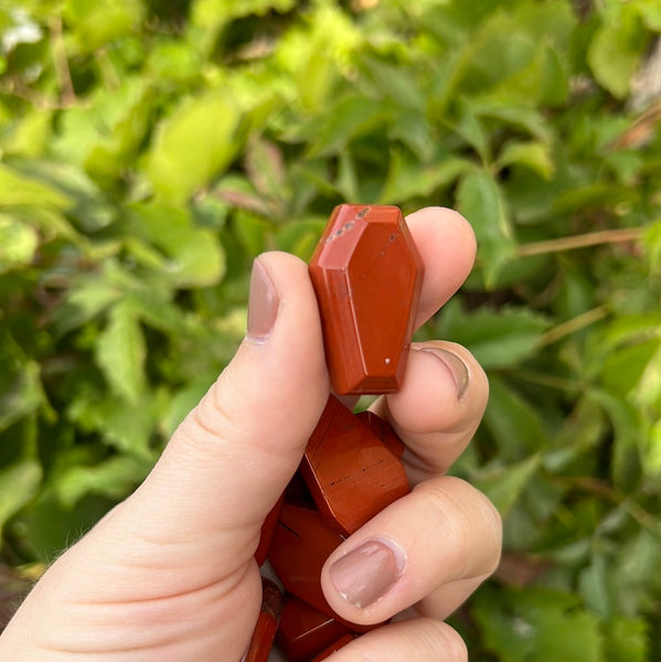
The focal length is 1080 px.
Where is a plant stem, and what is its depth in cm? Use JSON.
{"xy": [582, 241], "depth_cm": 33.0}
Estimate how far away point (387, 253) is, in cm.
20.5
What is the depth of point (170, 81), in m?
0.36
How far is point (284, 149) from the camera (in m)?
0.35
